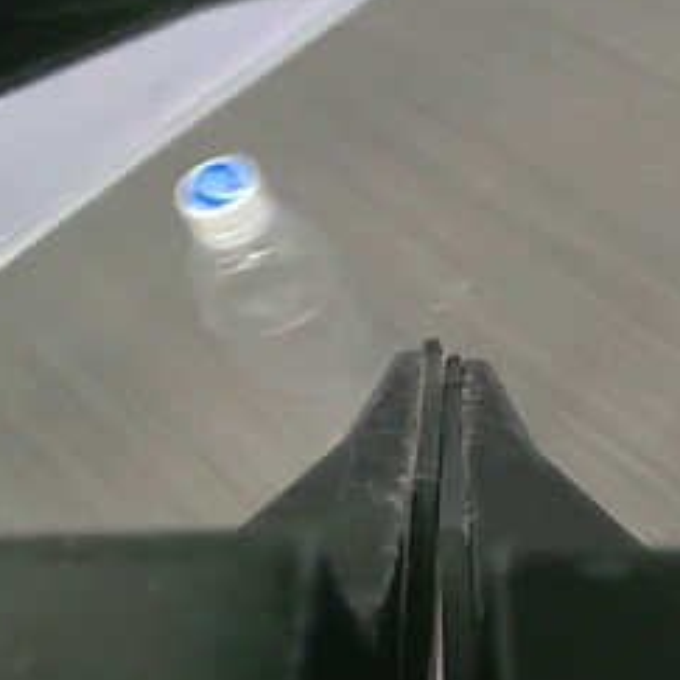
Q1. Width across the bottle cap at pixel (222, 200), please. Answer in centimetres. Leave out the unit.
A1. 3.5

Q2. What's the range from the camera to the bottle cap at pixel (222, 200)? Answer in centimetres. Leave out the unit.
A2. 42.3

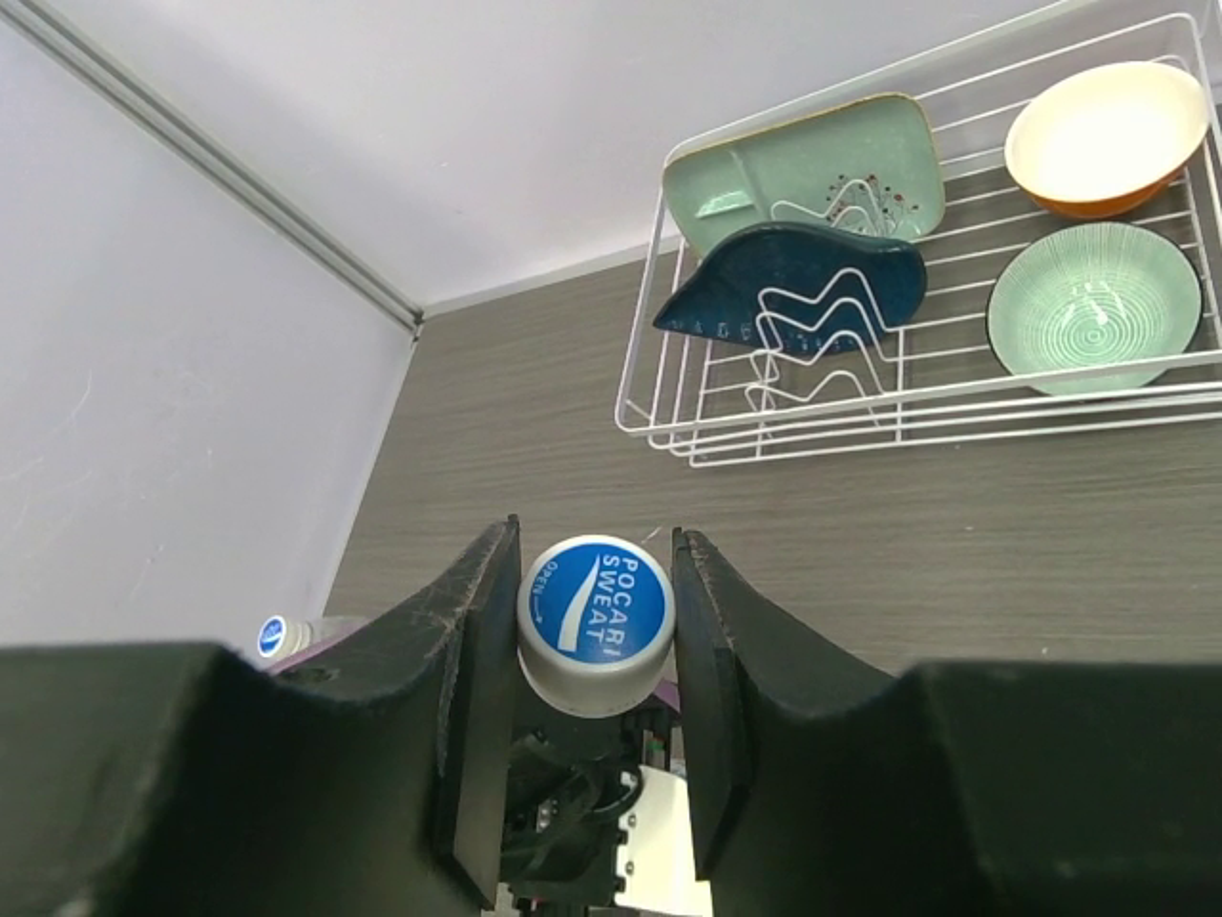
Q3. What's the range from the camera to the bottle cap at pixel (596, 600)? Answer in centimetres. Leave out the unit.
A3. 13.2

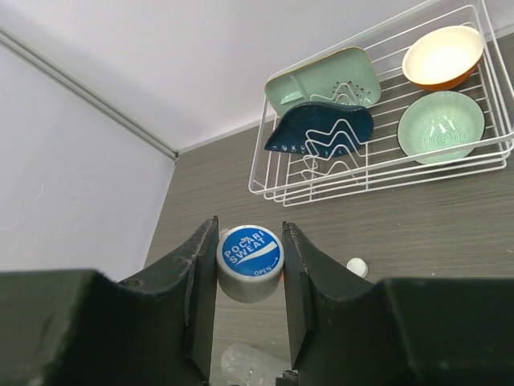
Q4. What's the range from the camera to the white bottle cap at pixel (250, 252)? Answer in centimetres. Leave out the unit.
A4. 13.0

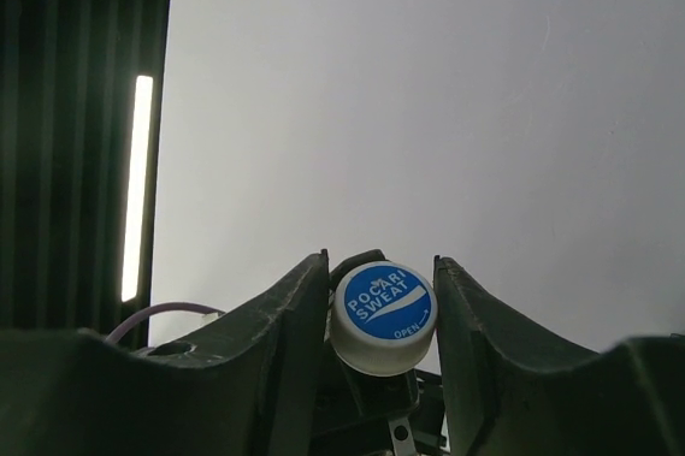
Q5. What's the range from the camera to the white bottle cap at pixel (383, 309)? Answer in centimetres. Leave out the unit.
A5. 13.3

